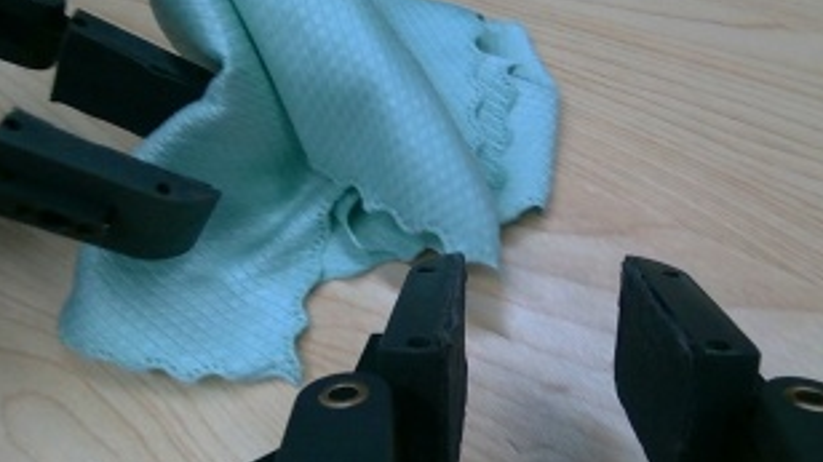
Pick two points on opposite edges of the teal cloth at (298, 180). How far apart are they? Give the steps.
Actual size ≈ 8.3 cm
Edges: (144, 146), (498, 226)
Size in pixels = sqrt((498 - 144)^2 + (226 - 146)^2) = 363 px
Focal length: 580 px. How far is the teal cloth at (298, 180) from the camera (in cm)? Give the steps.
Distance = focal length * actual size / size in pixels = 580 * 8.3 / 363 = 13.3 cm
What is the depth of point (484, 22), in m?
0.195
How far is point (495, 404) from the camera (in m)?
0.130
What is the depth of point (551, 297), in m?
0.144
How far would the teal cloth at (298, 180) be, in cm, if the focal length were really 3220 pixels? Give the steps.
Distance = focal length * actual size / size in pixels = 3220 * 8.3 / 363 = 73.6 cm
